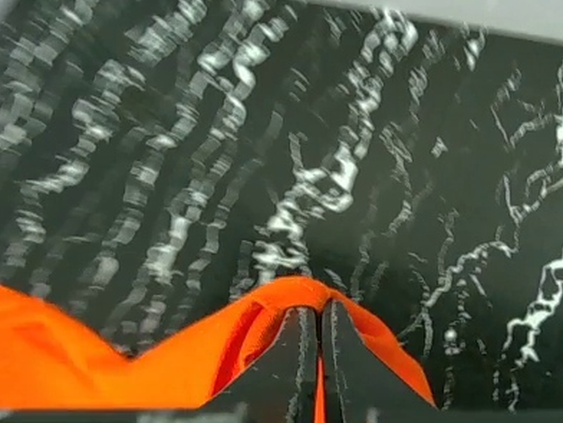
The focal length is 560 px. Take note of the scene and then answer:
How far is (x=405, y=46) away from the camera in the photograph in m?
0.54

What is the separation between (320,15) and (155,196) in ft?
0.81

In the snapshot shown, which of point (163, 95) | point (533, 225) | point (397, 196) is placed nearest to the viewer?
point (533, 225)

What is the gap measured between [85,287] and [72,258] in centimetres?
3.6

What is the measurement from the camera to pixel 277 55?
0.58 metres

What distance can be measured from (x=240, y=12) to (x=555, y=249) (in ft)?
1.33

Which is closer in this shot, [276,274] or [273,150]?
[276,274]

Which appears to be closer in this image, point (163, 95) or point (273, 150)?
point (273, 150)

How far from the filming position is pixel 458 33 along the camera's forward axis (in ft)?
1.72

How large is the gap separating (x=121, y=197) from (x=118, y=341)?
14.3cm

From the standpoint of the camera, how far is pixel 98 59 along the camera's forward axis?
655 millimetres

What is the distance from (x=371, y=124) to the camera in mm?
511

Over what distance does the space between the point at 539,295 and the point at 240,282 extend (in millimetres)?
241

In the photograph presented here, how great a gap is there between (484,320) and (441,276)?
4.7cm

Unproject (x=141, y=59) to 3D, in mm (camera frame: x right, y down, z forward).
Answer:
(-152, -165, 635)

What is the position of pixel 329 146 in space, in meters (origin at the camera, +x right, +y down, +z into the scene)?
(0.044, -0.059, 0.514)

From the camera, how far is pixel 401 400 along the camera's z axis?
0.08m

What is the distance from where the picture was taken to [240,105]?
0.56 meters

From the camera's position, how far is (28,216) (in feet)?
1.93

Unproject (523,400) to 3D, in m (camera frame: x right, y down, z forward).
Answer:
(0.171, 0.133, 0.377)

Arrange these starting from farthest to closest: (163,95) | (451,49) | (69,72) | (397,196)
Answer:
1. (69,72)
2. (163,95)
3. (451,49)
4. (397,196)

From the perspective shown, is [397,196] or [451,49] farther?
[451,49]

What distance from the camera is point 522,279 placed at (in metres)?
0.41
